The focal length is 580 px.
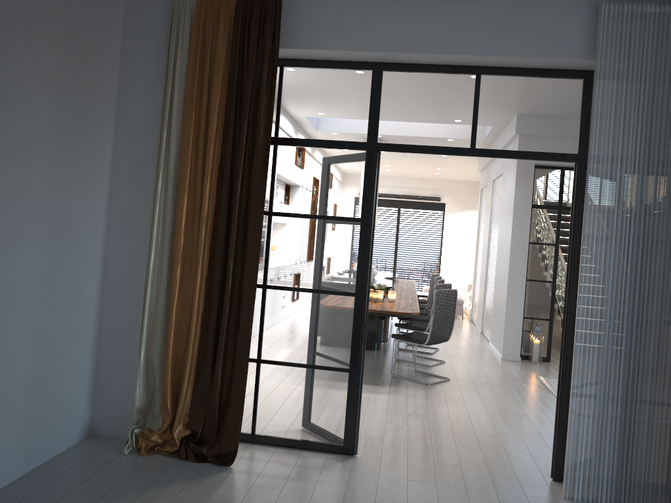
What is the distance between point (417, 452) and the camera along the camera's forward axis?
4.14 m

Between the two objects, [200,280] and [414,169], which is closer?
[200,280]

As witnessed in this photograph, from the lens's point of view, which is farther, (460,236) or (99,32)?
(460,236)

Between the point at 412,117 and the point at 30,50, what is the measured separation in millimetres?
2322

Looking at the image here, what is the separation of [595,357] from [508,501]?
39.5 inches

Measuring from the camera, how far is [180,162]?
384 centimetres

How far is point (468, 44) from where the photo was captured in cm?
370

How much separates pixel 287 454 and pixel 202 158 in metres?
2.06

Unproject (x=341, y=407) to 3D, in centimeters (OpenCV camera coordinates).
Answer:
(4, 118, 399)

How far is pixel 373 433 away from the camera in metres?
4.47

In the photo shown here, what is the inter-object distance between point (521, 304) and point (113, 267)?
567cm

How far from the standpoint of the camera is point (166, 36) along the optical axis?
3.96m

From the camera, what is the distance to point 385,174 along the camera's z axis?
52.9 ft

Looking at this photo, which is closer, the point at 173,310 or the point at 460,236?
the point at 173,310

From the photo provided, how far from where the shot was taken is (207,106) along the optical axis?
151 inches

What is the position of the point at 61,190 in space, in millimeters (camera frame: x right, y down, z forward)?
(-1627, -273, 3446)

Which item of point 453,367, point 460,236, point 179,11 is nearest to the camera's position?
point 179,11

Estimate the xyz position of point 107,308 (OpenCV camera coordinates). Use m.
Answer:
(-1.56, 0.50, 3.98)

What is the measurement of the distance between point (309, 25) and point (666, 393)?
10.5 ft

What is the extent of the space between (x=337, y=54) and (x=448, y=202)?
12.8 metres

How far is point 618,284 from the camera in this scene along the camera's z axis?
3.53 m

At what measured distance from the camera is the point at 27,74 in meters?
3.07

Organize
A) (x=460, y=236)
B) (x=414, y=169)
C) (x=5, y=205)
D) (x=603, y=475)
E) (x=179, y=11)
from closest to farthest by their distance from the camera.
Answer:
(x=5, y=205)
(x=603, y=475)
(x=179, y=11)
(x=414, y=169)
(x=460, y=236)
